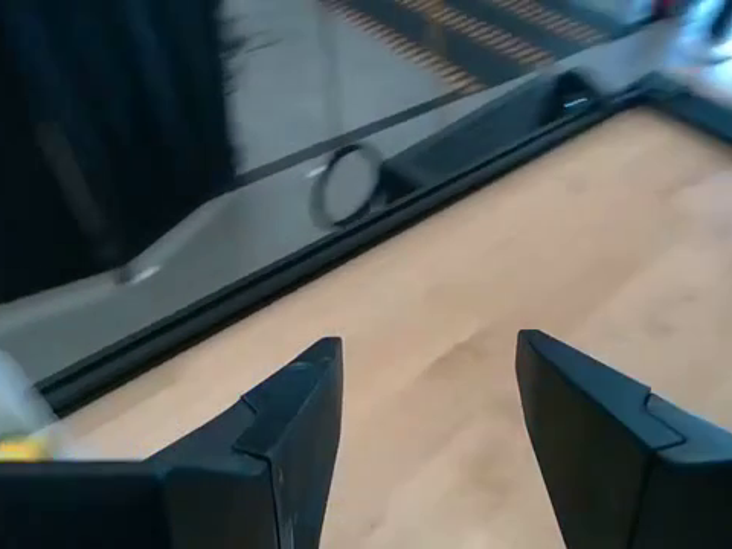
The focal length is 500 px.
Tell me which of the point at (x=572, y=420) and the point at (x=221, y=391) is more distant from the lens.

It's the point at (x=221, y=391).

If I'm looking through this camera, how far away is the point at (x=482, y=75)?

The depth is 2.54 m.

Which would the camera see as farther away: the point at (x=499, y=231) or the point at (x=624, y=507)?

The point at (x=499, y=231).

